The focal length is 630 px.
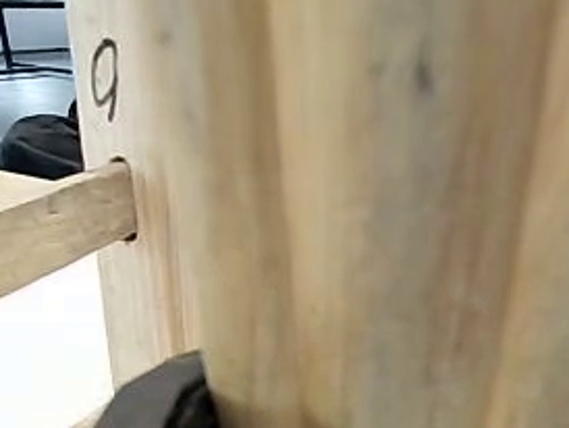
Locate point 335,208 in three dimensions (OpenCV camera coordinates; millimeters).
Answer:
(5, 0, 58)

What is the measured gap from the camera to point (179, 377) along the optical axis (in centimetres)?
7.8

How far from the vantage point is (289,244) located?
0.063 m

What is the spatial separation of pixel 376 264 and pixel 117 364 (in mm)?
237

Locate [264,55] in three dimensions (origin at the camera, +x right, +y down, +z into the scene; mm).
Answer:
(-1, -14, 58)

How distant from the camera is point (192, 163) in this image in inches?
2.49

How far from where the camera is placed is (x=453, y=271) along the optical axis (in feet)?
0.188

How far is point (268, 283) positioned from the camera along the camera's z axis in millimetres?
65

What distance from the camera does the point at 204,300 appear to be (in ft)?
0.225

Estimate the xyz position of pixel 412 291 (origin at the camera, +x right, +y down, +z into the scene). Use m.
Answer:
(0.012, 0.007, 0.059)

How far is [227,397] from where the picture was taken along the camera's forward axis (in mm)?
73

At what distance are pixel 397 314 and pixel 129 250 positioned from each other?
0.200 m

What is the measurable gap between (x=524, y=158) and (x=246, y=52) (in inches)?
1.03

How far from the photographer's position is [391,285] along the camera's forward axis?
0.193 ft

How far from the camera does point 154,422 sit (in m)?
0.070
